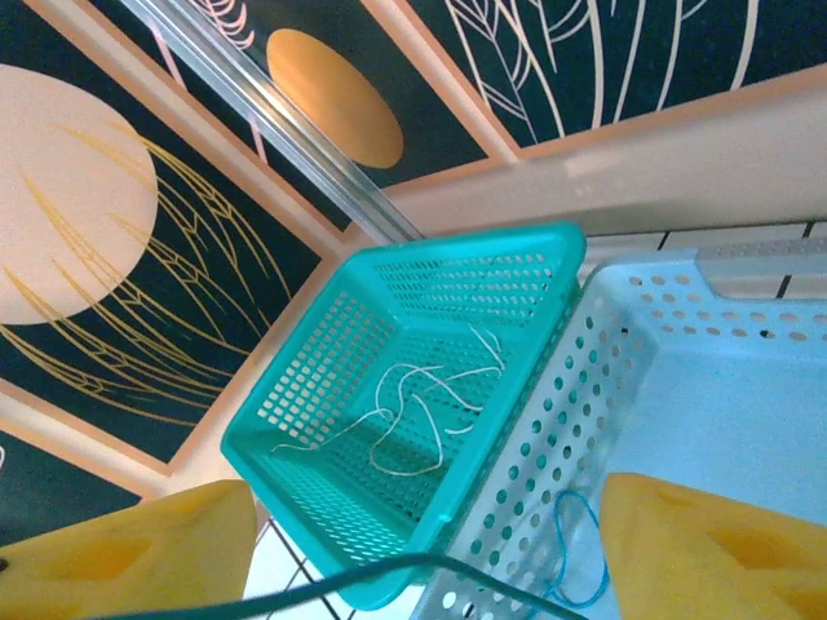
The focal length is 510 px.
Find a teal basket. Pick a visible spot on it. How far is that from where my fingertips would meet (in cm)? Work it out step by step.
Where the fingertips would meet: pixel (424, 503), depth: about 9.3 cm
Teal basket: pixel (401, 304), depth: about 58.9 cm
Ahead = object depth - fingertip depth = 58.9 - 9.3 = 49.6 cm
Right of the fingertips: about -1.6 cm
Down from the fingertips: about -4.7 cm
Distance = sqrt(ahead^2 + right^2 + down^2) = sqrt(49.6^2 + (-1.6)^2 + (-4.7)^2) = 49.8 cm
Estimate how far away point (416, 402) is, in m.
0.506
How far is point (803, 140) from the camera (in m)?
0.291
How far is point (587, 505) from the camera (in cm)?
30.6
